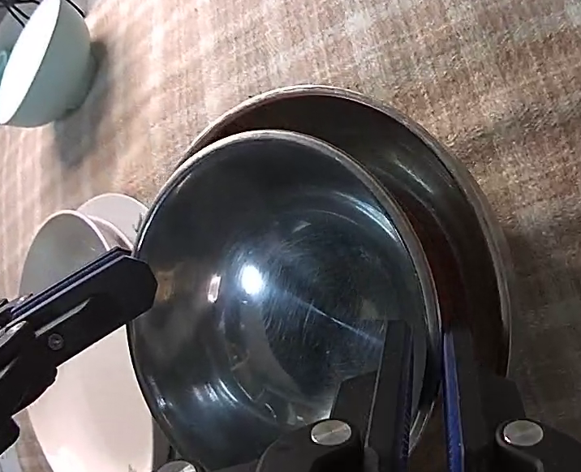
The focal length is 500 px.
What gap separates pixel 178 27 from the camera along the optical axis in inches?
12.23

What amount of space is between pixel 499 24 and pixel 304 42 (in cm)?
10.1

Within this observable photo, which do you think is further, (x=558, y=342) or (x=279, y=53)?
(x=279, y=53)

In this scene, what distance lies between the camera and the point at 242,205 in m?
0.167

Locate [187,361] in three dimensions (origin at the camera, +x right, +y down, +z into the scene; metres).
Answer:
(-0.038, 0.044, 0.175)

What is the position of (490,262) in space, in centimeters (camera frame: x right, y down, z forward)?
(4.7, 0.7, 11.3)

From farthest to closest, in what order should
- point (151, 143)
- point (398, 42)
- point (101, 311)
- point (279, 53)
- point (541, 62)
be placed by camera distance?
point (151, 143) > point (279, 53) > point (398, 42) > point (541, 62) > point (101, 311)

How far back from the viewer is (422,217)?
0.400 feet

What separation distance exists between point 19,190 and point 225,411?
1.281 ft

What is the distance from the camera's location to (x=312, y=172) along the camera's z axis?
0.145 meters

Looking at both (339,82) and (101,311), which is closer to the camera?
(101,311)

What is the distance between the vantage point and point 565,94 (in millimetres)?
168

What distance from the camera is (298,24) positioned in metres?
0.249

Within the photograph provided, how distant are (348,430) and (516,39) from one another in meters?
0.174

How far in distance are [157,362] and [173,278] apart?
0.030 meters

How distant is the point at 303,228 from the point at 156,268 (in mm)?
54

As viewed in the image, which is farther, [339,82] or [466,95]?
[339,82]

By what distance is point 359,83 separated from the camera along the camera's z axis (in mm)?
223

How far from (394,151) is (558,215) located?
0.269 ft

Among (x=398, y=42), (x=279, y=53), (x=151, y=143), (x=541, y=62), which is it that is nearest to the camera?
(x=541, y=62)

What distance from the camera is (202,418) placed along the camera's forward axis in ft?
0.552

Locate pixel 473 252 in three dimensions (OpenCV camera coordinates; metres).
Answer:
(0.044, 0.004, 0.117)

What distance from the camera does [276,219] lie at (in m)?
0.168
